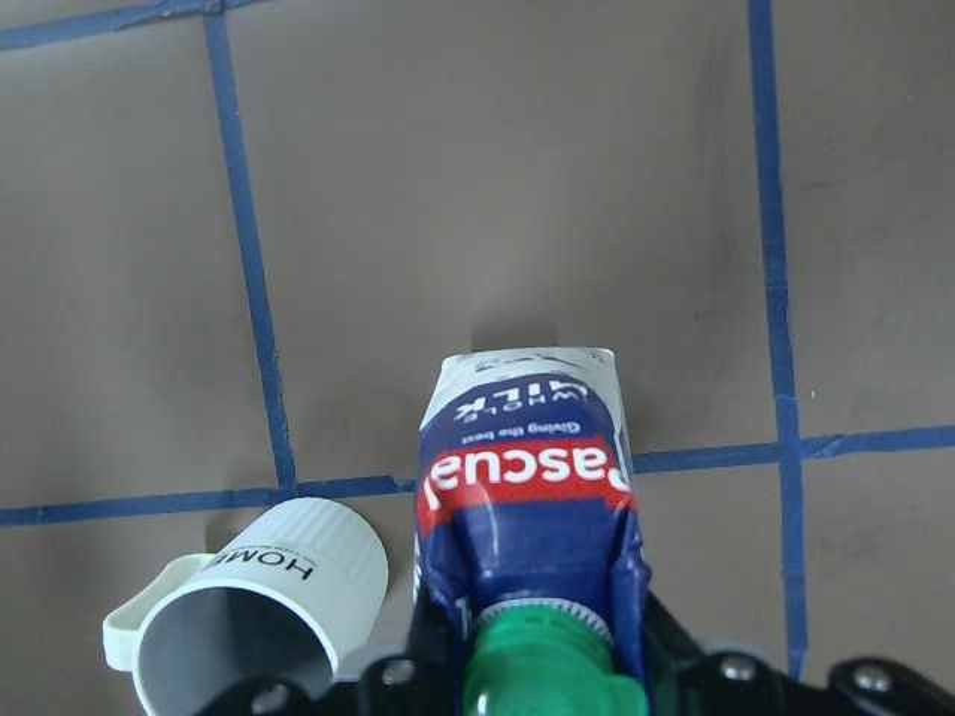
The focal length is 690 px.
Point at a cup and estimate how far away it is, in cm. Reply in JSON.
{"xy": [217, 600], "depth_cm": 31.6}
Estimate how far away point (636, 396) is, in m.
0.33
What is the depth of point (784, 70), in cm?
29.6
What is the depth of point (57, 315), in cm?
34.8
